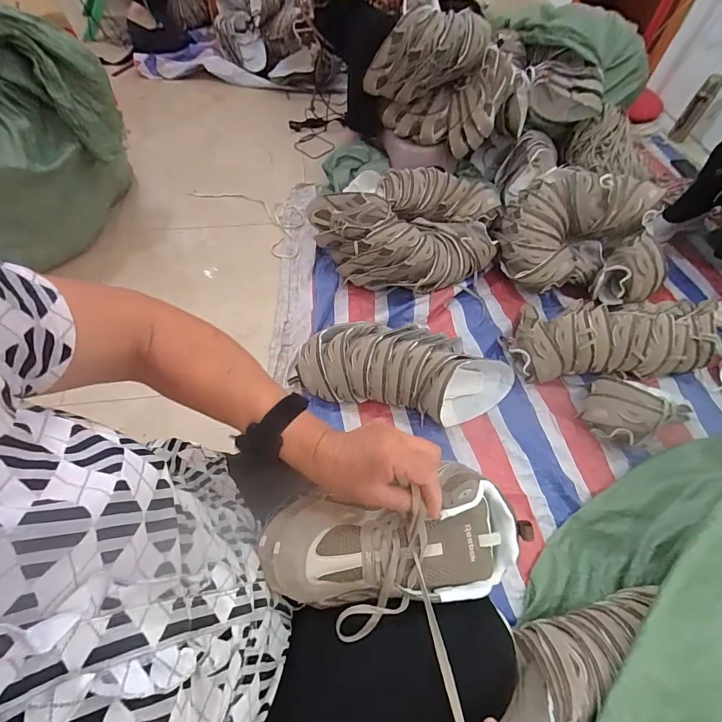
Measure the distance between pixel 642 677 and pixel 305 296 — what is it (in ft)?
3.328

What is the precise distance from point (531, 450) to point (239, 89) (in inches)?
77.38

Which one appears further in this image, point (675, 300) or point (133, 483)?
point (675, 300)

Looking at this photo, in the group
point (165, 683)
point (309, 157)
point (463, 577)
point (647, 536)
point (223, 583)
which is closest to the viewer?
point (165, 683)

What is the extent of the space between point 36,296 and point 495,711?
47.7 centimetres

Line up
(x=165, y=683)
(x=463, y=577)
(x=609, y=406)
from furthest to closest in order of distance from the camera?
(x=609, y=406)
(x=463, y=577)
(x=165, y=683)

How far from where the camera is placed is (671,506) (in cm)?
73.8

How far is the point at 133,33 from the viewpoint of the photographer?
1946 mm

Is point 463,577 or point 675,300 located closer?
point 463,577

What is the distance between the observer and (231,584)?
0.928ft

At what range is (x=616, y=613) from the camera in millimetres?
604

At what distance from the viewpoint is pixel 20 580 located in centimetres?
17.0

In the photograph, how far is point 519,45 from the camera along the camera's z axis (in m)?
1.273

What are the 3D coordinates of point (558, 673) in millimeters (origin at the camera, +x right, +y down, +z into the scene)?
(284, 448, 538)

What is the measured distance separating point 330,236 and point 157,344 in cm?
81.3

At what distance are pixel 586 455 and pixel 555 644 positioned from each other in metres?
0.410

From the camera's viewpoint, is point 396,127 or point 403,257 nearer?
point 403,257

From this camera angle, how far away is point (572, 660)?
54.6 centimetres

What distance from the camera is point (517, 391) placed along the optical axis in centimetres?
94.3

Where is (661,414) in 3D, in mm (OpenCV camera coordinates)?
(630, 112, 782)

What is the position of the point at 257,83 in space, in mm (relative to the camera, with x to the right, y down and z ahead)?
(-472, -1280, 1777)

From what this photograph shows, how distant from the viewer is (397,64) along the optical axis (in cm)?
102.5

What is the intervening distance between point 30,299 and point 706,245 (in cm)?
186.0
